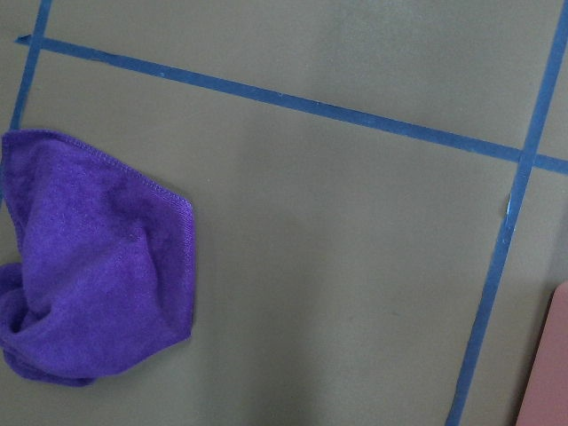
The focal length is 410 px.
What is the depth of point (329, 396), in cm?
32.2
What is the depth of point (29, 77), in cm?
34.4
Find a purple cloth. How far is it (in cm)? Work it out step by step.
Location: (98, 296)
Opposite edges: (95, 378), (99, 150)
Span in the image = √((99 - 95)² + (378 - 150)²) = 228 px
Physical span ≈ 17.5 cm
Depth = focal length · physical span / span in the image = 410 · 17.5 / 228 = 31.5 cm
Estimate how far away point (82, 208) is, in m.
0.325
